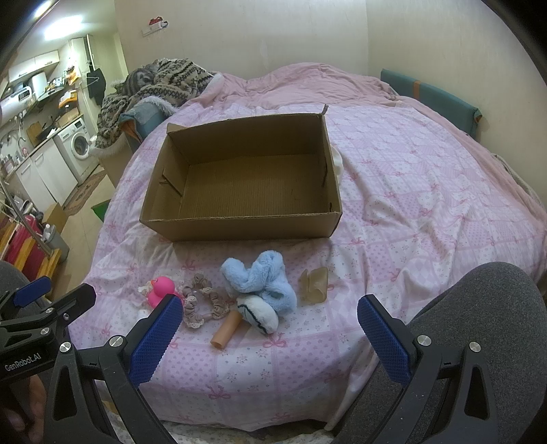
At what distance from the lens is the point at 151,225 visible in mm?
281

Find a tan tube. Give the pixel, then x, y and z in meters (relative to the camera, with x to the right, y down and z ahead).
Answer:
[225, 329], at (-0.052, 0.105, 0.217)

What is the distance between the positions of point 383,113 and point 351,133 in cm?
37.6

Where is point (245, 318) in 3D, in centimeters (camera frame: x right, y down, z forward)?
(-2.9, 9.0, 21.7)

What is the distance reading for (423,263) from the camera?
22.8 centimetres

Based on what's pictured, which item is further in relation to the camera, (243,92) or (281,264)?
(243,92)

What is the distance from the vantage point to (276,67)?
1317 millimetres

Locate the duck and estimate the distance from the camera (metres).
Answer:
[161, 289], 0.226 metres

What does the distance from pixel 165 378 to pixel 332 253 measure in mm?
273

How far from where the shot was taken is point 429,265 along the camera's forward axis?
22.5 cm

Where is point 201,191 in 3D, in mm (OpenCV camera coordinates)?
(-138, -89, 391)

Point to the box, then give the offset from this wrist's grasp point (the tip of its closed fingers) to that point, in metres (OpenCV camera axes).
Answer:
(238,222), offset (-0.043, -0.055, 0.134)

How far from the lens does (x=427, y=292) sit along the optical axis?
0.659 feet

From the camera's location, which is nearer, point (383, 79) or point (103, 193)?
point (383, 79)

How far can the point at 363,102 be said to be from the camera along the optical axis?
911mm

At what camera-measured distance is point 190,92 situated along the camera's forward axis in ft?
2.502

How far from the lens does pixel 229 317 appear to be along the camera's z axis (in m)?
0.232

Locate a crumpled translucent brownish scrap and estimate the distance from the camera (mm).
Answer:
[314, 285], 249 mm

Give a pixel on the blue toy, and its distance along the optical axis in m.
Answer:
[263, 276], 0.223 m

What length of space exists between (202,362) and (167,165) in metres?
0.321

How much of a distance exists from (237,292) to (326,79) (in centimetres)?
146.5

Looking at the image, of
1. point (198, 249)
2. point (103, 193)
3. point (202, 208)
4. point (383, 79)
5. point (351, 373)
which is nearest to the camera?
point (351, 373)
